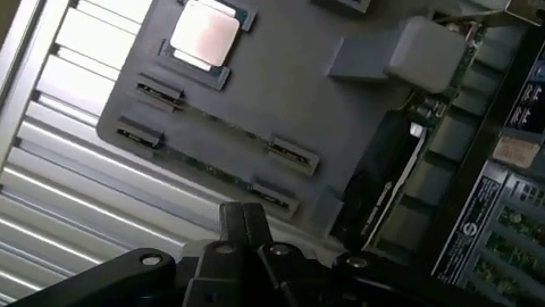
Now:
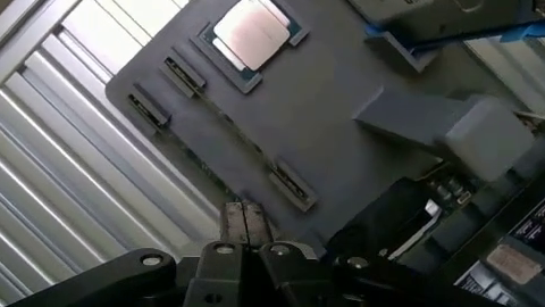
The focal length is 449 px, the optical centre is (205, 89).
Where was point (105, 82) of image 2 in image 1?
[94, 125]
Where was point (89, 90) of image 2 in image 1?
[82, 138]
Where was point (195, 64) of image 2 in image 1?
[166, 80]
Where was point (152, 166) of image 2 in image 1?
[164, 184]
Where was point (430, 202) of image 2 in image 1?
[414, 126]
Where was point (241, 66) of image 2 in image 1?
[207, 67]
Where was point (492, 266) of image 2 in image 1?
[500, 160]
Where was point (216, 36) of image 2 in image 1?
[175, 49]
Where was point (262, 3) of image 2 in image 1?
[205, 4]
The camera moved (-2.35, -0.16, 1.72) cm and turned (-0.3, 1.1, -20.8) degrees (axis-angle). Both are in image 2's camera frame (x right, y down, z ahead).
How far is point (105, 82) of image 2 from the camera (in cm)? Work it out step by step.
Same point in image 1: (94, 125)
Lens distortion: small
With the camera's turn undone = (94, 125) rotated by (0.3, -1.1, 20.8) degrees = (80, 79)
Shift in x = 80 - 105 = -25 px
Pixels from centre = 80 - 205 = -125 px
Depth = (focal length · move right - pixels from centre · move ahead) / shift = (449 · (-2.35) - (-125) · 1.72) / (-25) = (-1055.15 - (-215)) / (-25) = -840.15 / (-25) = 33.6 cm
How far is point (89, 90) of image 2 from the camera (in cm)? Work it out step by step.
Same point in image 1: (82, 138)
Lens distortion: small
With the camera's turn undone = (82, 138) rotated by (0.3, -1.1, 20.8) degrees = (64, 87)
Shift in x = 64 - 89 = -25 px
Pixels from centre = 64 - 205 = -141 px
Depth = (focal length · move right - pixels from centre · move ahead) / shift = (449 · (-2.35) - (-141) · 1.72) / (-25) = (-1055.15 - (-242.52)) / (-25) = -812.63 / (-25) = 32.5 cm
